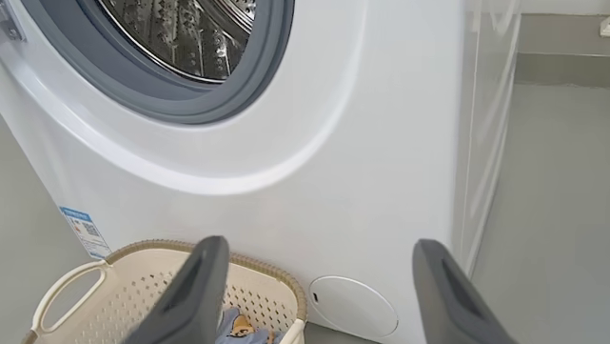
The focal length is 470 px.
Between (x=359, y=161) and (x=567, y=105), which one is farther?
(x=567, y=105)

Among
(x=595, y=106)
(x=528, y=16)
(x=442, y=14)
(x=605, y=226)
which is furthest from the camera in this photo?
(x=528, y=16)

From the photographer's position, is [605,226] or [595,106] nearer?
[605,226]

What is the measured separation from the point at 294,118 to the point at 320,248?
146 millimetres

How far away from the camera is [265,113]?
434mm

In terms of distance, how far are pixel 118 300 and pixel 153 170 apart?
0.177 m

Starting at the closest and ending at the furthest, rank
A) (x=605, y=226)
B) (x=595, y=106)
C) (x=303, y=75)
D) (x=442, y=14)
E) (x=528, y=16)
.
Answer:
1. (x=442, y=14)
2. (x=303, y=75)
3. (x=605, y=226)
4. (x=595, y=106)
5. (x=528, y=16)

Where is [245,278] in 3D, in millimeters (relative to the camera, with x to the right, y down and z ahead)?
(-69, 125, 551)

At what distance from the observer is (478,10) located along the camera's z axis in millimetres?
317

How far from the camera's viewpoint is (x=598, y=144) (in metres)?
0.831

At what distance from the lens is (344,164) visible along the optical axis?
0.404m

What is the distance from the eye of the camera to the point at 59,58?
50.9 centimetres

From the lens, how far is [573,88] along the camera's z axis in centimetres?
100.6

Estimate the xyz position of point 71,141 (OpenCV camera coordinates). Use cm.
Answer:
(-28.1, -3.6, 56.8)

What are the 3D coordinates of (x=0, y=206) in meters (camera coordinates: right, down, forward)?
(-0.626, 0.071, 0.963)

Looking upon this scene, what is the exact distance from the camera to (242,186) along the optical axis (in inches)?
19.25

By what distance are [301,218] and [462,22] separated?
24.8cm

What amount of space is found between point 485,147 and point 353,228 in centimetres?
17.3

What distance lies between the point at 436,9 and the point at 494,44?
0.159 m

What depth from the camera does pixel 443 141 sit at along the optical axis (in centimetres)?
34.8

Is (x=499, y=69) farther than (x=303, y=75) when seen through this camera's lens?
Yes

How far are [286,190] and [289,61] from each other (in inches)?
5.04

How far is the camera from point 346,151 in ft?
1.295
